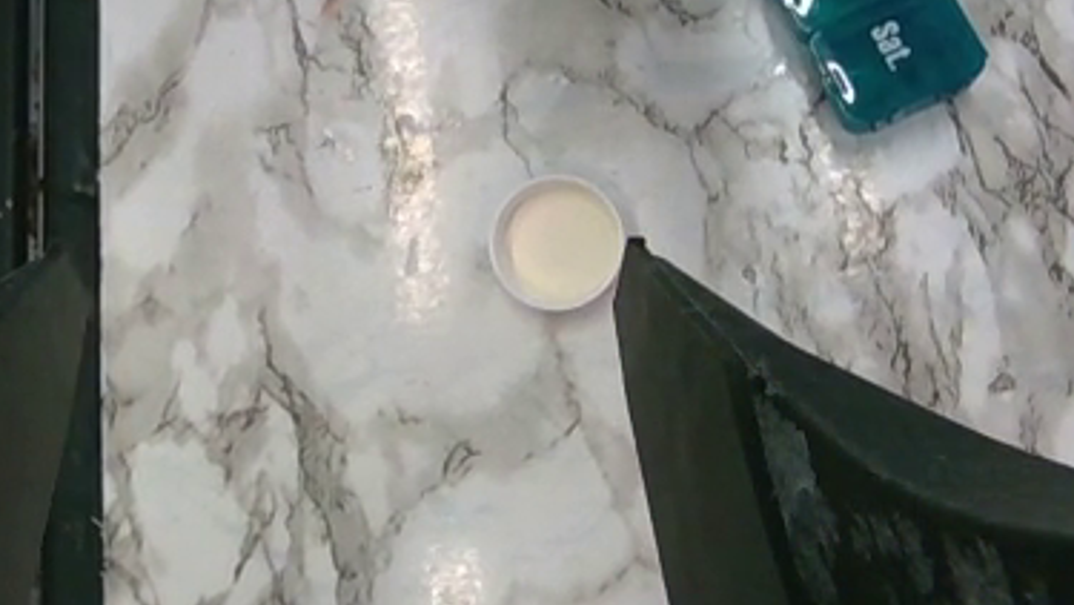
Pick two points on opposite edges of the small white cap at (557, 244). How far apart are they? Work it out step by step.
True size ≈ 4.1 cm
Endpoints: (557, 176), (557, 311)
Size in the image = 311 - 176 = 135 px
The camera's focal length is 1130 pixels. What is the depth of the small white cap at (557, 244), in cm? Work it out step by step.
Depth = focal length · true size / size in the image = 1130 · 4.1 / 135 = 34.3 cm
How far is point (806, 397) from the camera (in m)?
0.095
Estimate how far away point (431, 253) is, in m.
0.354
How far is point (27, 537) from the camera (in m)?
0.127
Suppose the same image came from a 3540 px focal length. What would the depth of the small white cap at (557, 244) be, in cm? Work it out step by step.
Depth = focal length · true size / size in the image = 3540 · 4.1 / 135 = 107.5 cm
